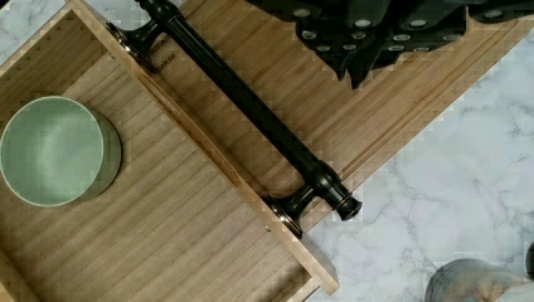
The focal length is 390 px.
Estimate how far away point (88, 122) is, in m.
0.440
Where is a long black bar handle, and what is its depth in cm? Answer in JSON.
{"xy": [252, 110], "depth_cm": 37.5}
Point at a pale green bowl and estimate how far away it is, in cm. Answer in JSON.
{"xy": [54, 150], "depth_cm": 44.2}
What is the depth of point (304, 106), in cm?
44.4
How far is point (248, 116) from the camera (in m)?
0.377
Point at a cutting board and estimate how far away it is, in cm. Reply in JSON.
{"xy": [391, 107], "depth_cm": 43.5}
